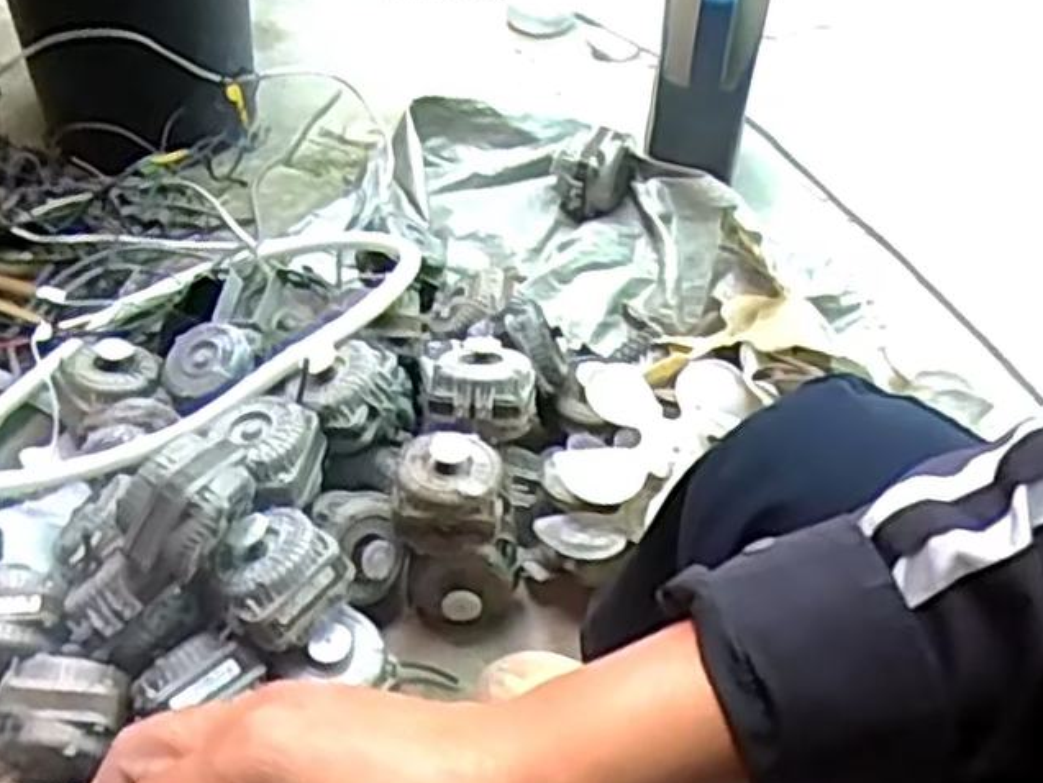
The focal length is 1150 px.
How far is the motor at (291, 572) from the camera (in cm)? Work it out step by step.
Opposite edges: (323, 530), (228, 630)
Real size ≈ 9.9 cm
Size in the image = √((323 − 228)² + (630 − 530)²) = 138 px
Depth = focal length × real size / size in the image = 1150 × 9.9 / 138 = 82.5 cm
